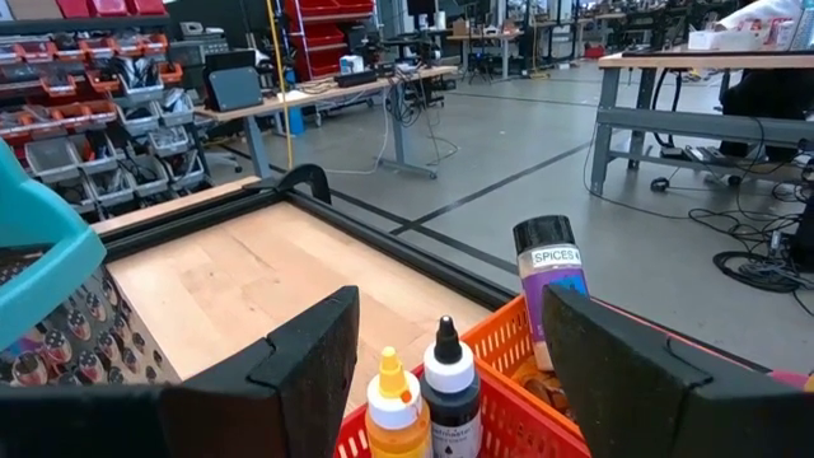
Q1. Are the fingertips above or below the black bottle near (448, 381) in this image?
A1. above

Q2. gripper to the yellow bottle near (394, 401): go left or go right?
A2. left

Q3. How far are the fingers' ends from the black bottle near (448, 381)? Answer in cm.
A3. 12.1

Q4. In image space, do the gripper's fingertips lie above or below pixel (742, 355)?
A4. above

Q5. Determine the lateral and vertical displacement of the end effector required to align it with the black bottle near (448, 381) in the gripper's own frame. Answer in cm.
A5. right: 1.0, then down: 9.2

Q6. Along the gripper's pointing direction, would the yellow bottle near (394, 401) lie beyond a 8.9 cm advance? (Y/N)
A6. N

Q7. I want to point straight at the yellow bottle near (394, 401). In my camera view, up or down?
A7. down

